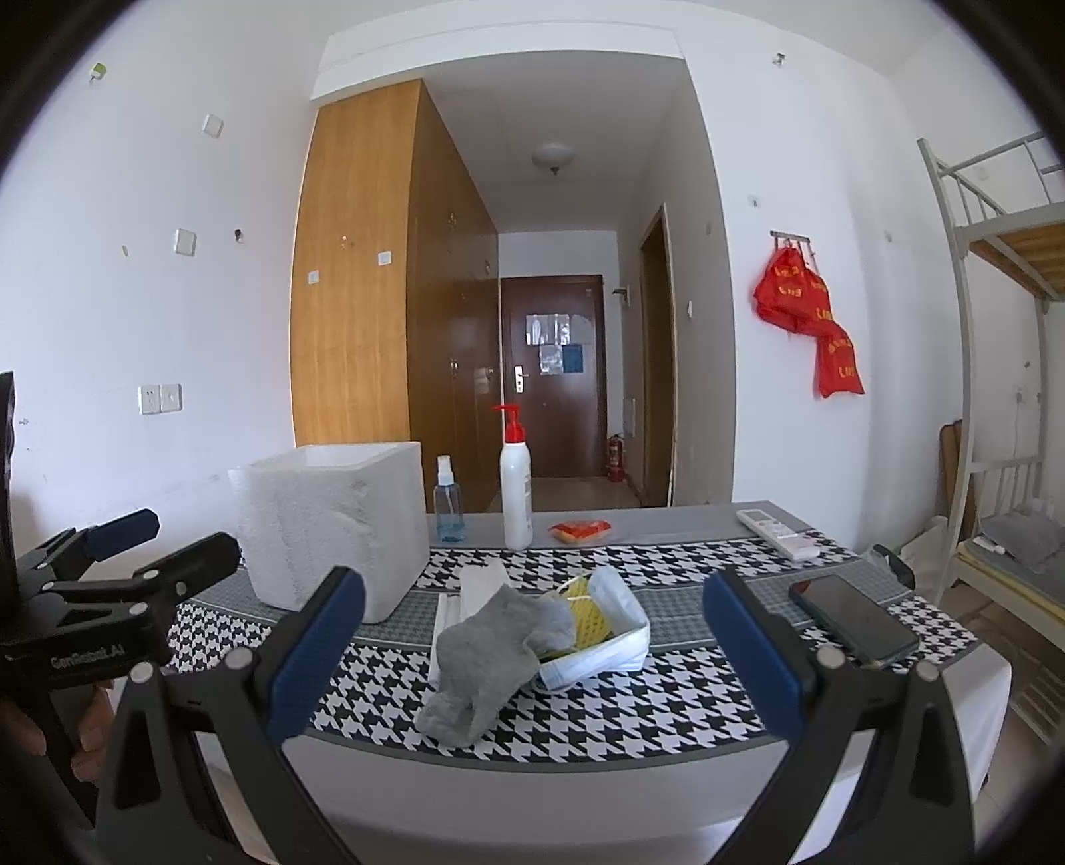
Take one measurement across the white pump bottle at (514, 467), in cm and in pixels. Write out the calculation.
True size ≈ 20.3 cm
Edge pixels: (512, 402), (518, 549)
Size in the image = √((518 − 512)² + (549 − 402)²) = 147 px
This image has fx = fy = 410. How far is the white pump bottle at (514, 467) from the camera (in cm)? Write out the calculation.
Distance from the camera = focal length × true size ÷ size in the image = 410 × 20.3 ÷ 147 = 56.6 cm
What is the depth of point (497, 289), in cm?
382.9
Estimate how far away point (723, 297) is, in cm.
142.2
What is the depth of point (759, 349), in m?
1.343
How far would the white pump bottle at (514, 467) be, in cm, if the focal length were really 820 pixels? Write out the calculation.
Distance from the camera = focal length × true size ÷ size in the image = 820 × 20.3 ÷ 147 = 113.2 cm
